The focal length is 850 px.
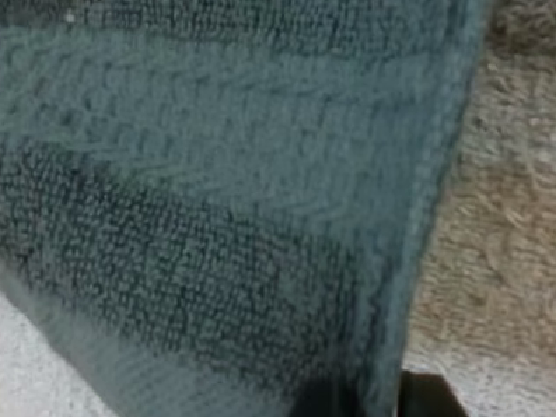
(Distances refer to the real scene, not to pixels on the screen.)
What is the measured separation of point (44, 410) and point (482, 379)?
0.12 meters

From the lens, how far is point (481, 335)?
158 millimetres

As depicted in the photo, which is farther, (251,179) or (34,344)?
(34,344)

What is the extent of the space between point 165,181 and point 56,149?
0.079ft

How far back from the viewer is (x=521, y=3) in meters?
0.14

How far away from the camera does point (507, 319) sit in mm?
155

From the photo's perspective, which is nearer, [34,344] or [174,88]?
[174,88]

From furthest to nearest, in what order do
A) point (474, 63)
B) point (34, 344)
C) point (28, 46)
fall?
point (34, 344)
point (28, 46)
point (474, 63)

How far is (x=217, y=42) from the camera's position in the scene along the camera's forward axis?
5.77 inches

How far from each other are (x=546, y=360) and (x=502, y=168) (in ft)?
0.12

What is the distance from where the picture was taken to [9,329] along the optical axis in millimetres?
208

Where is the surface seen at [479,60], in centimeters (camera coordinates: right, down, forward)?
(3.0, -2.2, 12.4)

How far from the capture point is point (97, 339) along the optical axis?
165mm

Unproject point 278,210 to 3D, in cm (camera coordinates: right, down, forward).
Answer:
(0.0, 0.0, 14.1)

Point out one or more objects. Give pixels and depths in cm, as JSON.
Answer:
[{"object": "towel", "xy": [179, 149], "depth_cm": 15.1}]

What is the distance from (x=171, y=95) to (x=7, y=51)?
0.122 ft

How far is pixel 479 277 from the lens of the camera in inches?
6.11

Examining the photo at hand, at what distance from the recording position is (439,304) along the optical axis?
0.16 metres
